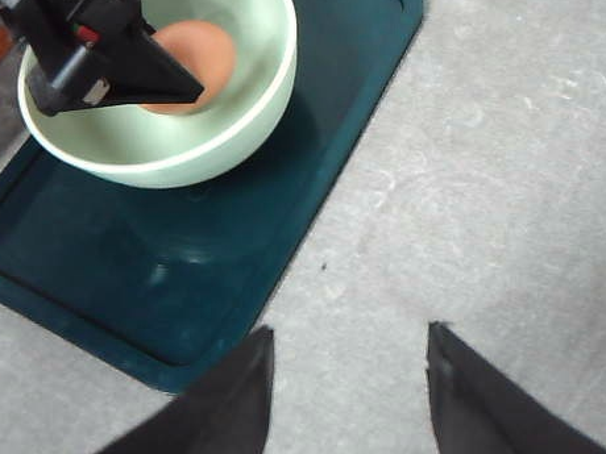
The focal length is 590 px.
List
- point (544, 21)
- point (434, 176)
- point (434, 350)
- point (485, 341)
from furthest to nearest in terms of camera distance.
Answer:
point (544, 21)
point (434, 176)
point (485, 341)
point (434, 350)

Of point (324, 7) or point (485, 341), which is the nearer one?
point (485, 341)

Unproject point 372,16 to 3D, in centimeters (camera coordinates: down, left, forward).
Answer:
(-12.5, -4.1, 34.7)

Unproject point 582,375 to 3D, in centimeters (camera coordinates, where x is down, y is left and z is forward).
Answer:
(6.8, -12.7, 26.7)

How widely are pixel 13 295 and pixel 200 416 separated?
0.253 metres

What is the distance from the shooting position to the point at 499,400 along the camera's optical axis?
0.296 feet

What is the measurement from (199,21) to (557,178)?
0.202 meters

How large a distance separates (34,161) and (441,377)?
29.6cm

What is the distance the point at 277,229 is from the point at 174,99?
8.1cm

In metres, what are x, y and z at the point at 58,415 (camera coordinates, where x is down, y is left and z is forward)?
(0.087, 0.113, 0.291)

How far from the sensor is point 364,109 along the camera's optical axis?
0.322 meters

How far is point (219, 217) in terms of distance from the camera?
0.314 m

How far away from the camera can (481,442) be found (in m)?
0.087

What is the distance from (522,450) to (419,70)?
0.286 m

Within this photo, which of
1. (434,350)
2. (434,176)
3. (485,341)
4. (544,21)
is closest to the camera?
(434,350)

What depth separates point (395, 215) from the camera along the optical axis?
305mm

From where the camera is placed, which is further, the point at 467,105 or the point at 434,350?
the point at 467,105

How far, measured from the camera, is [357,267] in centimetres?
29.8

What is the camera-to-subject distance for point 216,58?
0.990 feet

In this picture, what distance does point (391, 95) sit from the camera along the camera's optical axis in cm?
33.0

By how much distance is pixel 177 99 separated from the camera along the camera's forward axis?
0.285 m

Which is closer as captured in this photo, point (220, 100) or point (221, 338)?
point (221, 338)

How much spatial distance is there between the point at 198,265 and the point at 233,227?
26 millimetres
